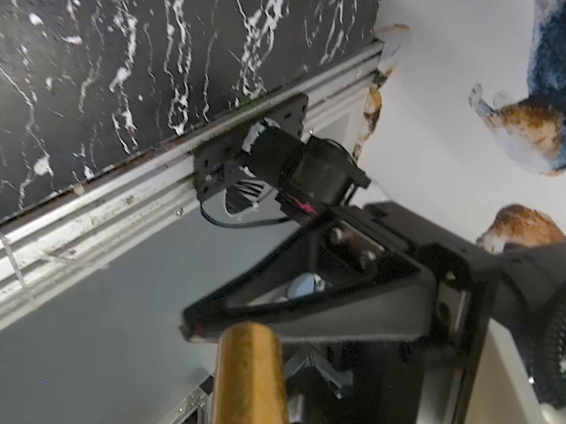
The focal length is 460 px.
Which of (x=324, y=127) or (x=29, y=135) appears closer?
(x=29, y=135)

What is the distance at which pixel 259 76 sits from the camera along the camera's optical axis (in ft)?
1.691

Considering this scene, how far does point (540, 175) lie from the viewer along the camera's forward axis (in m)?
0.666

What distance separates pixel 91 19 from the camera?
0.326 meters

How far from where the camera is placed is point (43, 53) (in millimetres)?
309

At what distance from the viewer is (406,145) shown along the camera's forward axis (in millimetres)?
778

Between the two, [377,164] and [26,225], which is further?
[377,164]

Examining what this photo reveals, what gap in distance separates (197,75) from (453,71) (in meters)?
0.418

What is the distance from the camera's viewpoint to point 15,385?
0.431 m

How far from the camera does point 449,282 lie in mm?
154

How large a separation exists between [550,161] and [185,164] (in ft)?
1.643

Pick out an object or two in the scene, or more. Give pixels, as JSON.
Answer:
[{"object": "tube", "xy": [247, 399]}]

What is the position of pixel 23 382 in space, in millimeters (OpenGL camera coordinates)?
(-262, -161, -437)

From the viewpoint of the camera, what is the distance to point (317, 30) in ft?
1.856

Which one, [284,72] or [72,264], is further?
[284,72]

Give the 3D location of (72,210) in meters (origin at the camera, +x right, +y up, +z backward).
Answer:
(-0.185, 0.000, -0.390)

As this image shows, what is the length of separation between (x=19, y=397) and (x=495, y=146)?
2.239 ft

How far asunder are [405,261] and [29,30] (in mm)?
280
